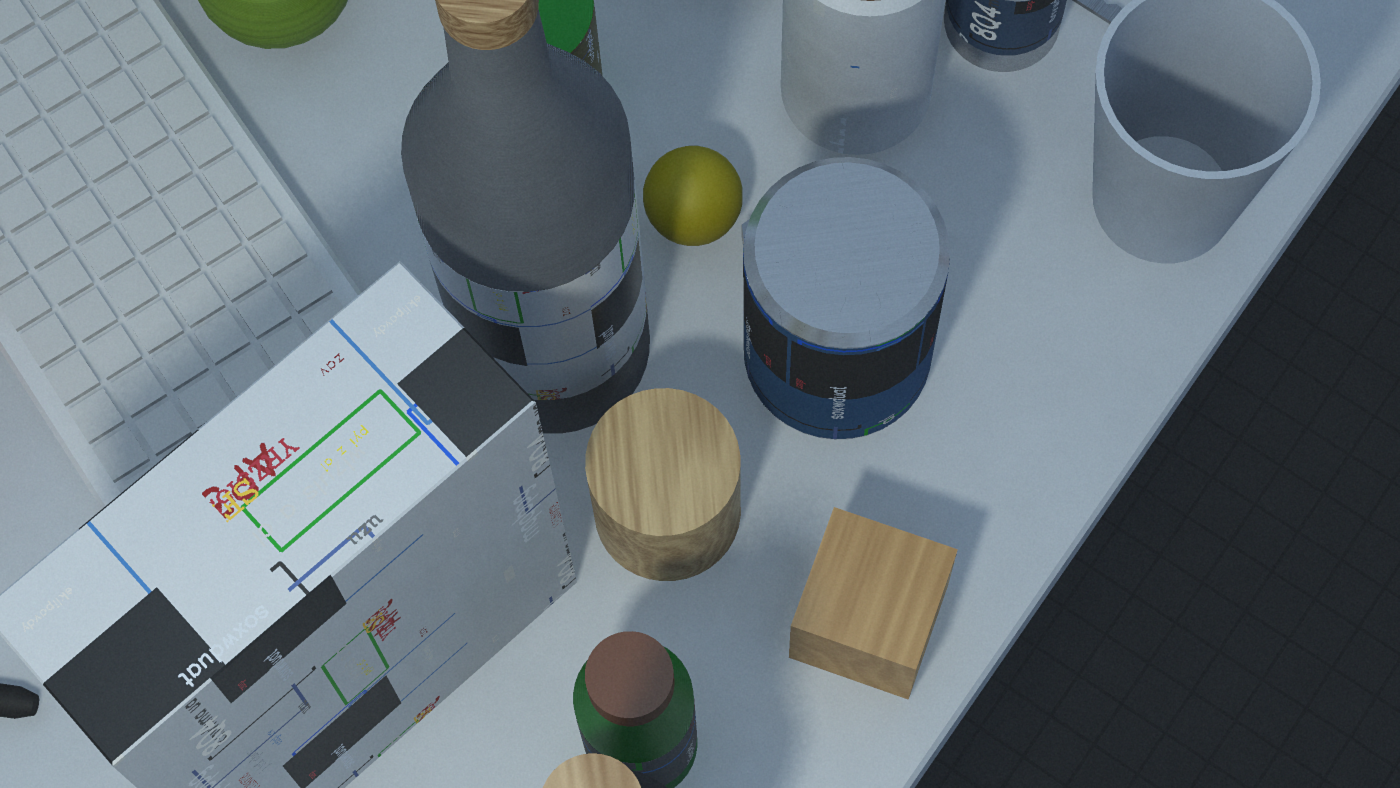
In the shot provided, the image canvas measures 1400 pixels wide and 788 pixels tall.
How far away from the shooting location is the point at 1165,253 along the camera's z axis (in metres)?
1.04

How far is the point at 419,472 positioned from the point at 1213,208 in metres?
0.34

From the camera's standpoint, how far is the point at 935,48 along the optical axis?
1.02 metres

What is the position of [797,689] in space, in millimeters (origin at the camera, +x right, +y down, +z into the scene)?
(37, 112, 999)

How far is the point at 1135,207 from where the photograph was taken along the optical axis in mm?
1003

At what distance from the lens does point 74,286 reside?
3.415 feet

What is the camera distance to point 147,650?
79.2cm

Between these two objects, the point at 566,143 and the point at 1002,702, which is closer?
the point at 566,143

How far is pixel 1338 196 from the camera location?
2.07 m

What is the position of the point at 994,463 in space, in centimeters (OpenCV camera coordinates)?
(11.5, 2.7, 102.8)

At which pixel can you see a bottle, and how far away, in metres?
[531,210], 0.847 metres

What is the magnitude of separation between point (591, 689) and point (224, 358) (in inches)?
9.29

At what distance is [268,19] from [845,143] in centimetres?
23.5

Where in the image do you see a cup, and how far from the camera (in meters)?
(1194, 117), 1.052 meters

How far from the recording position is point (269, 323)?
103.4 centimetres

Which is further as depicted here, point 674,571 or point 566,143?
point 674,571

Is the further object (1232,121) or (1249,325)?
(1249,325)

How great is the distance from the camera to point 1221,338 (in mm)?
1056

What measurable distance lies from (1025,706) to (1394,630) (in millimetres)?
281
